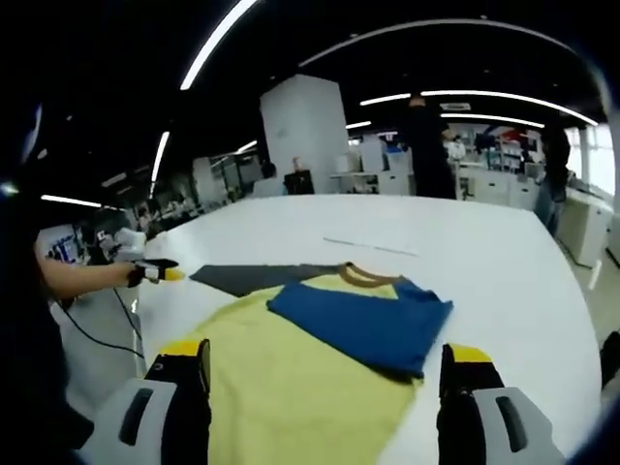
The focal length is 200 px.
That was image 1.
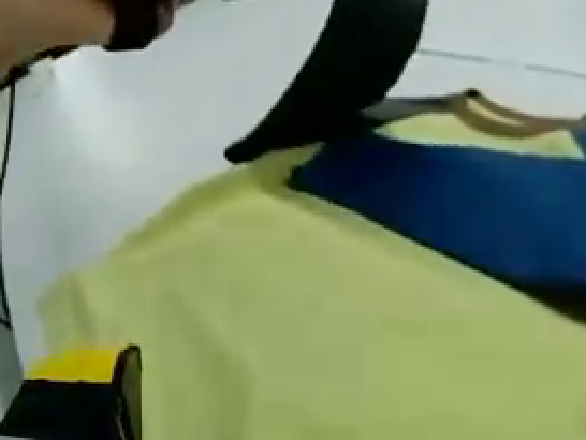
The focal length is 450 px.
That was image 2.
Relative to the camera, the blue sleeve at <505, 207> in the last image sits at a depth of 0.27 m.
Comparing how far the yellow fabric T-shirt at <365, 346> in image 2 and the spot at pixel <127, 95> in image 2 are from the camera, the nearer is the yellow fabric T-shirt at <365, 346> in image 2.
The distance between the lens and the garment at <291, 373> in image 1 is 0.23 m.
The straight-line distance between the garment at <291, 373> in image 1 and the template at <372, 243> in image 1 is 0.40 m.
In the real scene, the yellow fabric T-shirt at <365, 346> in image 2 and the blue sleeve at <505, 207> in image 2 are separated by 0.13 m, point to point.
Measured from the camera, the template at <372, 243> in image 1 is 0.54 m away.
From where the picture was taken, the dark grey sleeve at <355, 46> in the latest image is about 0.28 m away.
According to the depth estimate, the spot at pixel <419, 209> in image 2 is 0.30 m from the camera.
